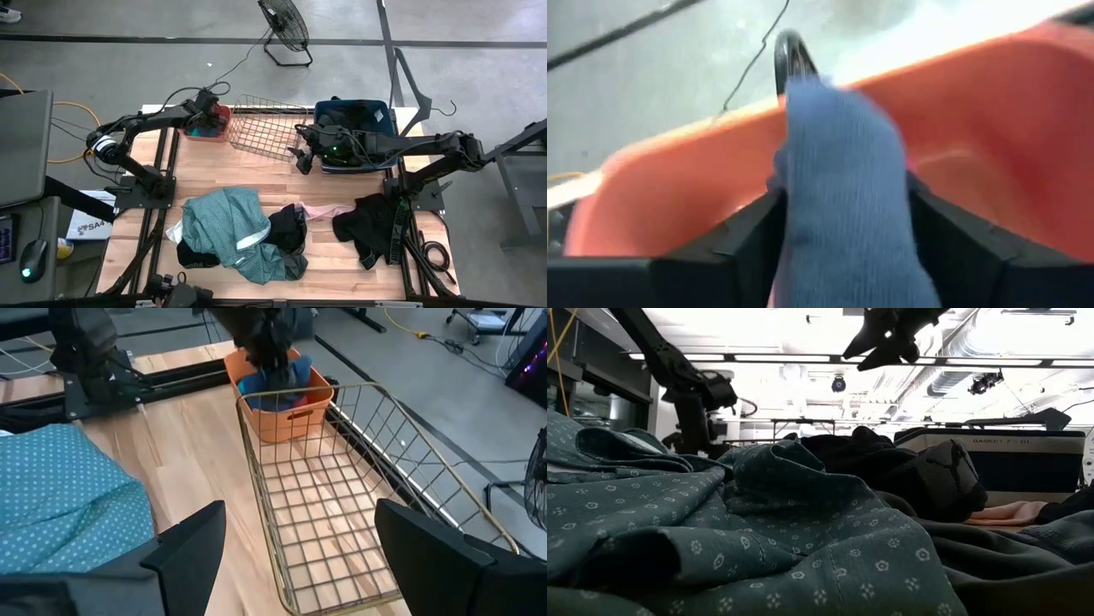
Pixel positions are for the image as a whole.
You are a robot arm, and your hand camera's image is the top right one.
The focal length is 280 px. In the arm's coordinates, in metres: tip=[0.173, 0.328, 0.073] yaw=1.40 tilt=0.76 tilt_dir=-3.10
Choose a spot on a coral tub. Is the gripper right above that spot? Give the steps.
Coral tub: at (992, 128)
Where the gripper would land: (848, 204)
Gap right in the picture ≈ 0.067 m
Gap up in the picture ≈ 0.037 m
Picture right, in the arm's axes = (cos(yaw), sin(yaw)) = (cos(1.40), sin(1.40)) = (0.170, 0.985)
Picture up, in the arm's axes = (-sin(yaw), cos(yaw)) = (-0.985, 0.170)
Move = gap right × picture right + gap up × picture up = 0.067 × (0.170, 0.985) + 0.037 × (-0.985, 0.170) = (-0.025, 0.072) m
Goal = tip + move = (0.173, 0.328) + (-0.025, 0.072) = (0.148, 0.400) m
Distance to move = √((-0.025)² + 0.072²) = 0.076 m
Lined up (within 0.02 m)? 0.076 ≥ 0.02, so no
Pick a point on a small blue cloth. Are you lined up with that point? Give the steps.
Small blue cloth: at (842, 196)
Where the gripper would land: (848, 204)
Gap right in the picture ≈ 0.002 m
Gap up in the picture ≈ -0.005 m (measured parallel to the ground, though from here the point appears above the landing spot)
Picture right, in the arm's axes = (cos(yaw), sin(yaw)) = (cos(1.40), sin(1.40)) = (0.170, 0.985)
Picture up, in the arm's axes = (-sin(yaw), cos(yaw)) = (-0.985, 0.170)
Move = gap right × picture right + gap up × picture up = 0.002 × (0.170, 0.985) + (-0.005) × (-0.985, 0.170) = (0.005, 0.001) m
Goal = tip + move = (0.173, 0.328) + (0.005, 0.001) = (0.178, 0.329) m
Distance to move = √(0.005² + 0.001²) = 0.005 m
Lined up (within 0.02 m)? 0.005 < 0.02, so yes
